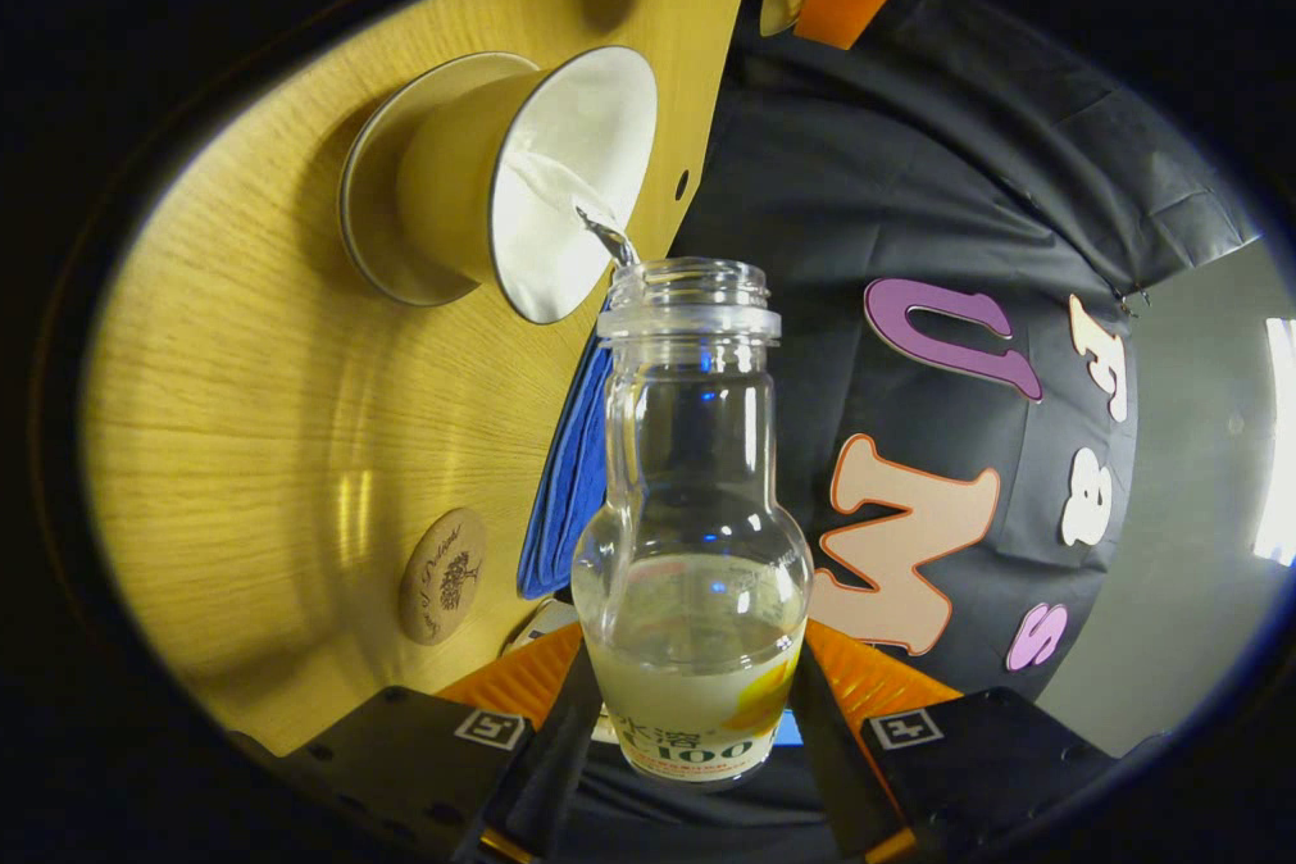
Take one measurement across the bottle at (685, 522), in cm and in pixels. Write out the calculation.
Physical size ≈ 4.7 cm
Edges: (598, 513), (801, 534)
Size in pixels = √((801 − 598)² + (534 − 513)²) = 204 px
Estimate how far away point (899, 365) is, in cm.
57.6
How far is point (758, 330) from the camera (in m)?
0.078
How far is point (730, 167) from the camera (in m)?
0.579
